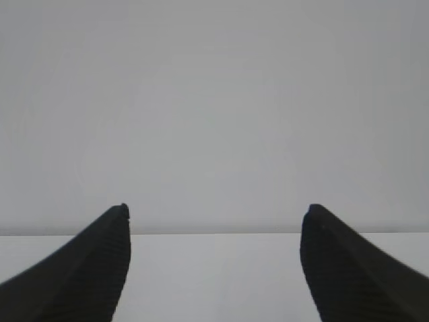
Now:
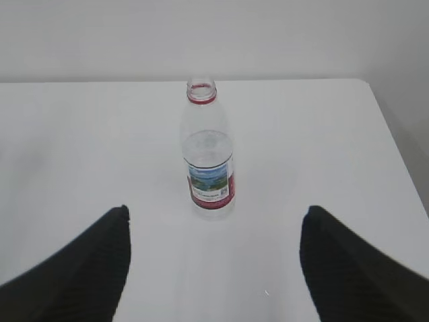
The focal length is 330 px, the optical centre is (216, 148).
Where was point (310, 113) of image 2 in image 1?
hidden
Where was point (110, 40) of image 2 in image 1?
[104, 189]
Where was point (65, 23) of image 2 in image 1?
[48, 172]
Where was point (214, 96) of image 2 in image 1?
out of view
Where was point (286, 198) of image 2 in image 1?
out of view
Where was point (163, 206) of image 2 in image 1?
out of view
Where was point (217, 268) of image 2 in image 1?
out of view
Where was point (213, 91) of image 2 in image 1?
out of view
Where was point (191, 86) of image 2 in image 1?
out of view
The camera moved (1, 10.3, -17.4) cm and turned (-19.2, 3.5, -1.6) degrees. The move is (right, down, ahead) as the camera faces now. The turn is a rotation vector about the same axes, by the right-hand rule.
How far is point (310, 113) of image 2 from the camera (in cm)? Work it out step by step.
Match in image 1: hidden, so can't triangulate
Depth by eye: about 60.2 cm
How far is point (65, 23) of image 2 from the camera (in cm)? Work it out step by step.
Match in image 1: (48, 172)
Lens distortion: small
With the camera's turn undone = (48, 172) rotated by (19.2, -3.5, 1.6) degrees = (16, 53)
Disparity in x = 16 - 65 = -49 px
Pixels from centre = 16 - 216 = -200 px
Depth = (focal length * move right - pixels from centre * move ahead) / disparity = (330 * 1 - (-200) * (-17.4)) / (-49) = (330 - 3480) / (-49) = -3150 / (-49) = 64.3 cm
